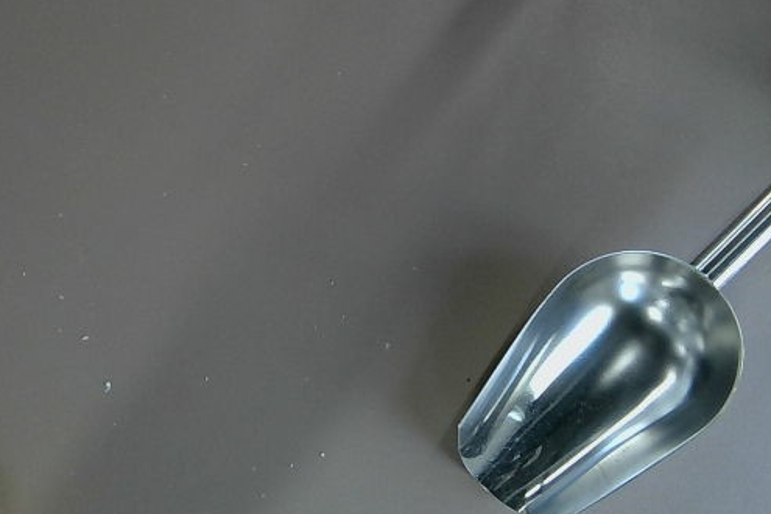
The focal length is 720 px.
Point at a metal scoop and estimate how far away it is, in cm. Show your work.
Position in the image: (625, 363)
Opposite edges: (608, 256), (735, 382)
Span in pixels = √((735 − 608)² + (382 − 256)²) = 179 px
Physical span ≈ 8.3 cm
Distance from the camera = focal length × physical span ÷ span in pixels = 720 × 8.3 ÷ 179 = 33.4 cm
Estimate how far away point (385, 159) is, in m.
0.38
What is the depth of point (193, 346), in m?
0.37
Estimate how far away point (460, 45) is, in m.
0.39
